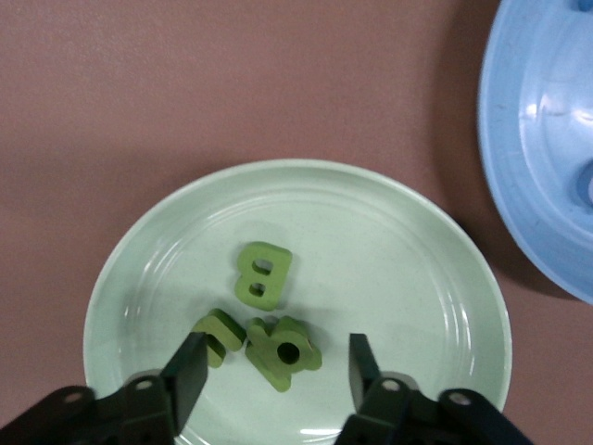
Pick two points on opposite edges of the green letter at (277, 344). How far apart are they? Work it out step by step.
Physical size ≈ 3.1 cm
Edges: (259, 318), (296, 371)
Apparent size = √((296 - 259)² + (371 - 318)²) = 65 px
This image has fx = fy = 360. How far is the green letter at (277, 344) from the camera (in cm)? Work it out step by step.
Depth = focal length × physical size / apparent size = 360 × 3.1 / 65 = 17.2 cm
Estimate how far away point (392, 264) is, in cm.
17.5
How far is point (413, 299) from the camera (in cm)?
17.9
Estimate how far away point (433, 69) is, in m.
0.16
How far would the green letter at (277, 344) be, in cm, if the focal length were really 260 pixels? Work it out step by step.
Depth = focal length × physical size / apparent size = 260 × 3.1 / 65 = 12.4 cm
